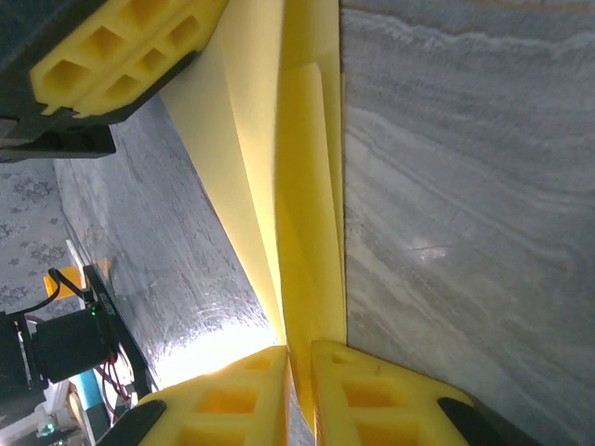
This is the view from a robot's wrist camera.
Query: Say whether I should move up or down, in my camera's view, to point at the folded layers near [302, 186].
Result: up
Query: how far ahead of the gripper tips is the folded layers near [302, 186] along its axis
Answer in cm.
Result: about 1.3 centimeters
